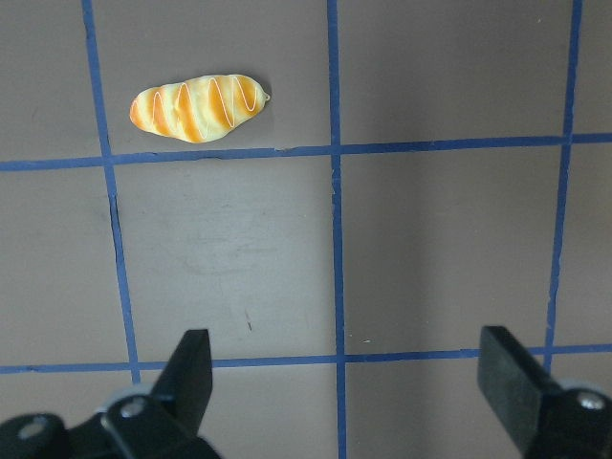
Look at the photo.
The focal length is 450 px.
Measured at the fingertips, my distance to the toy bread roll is 329 mm.
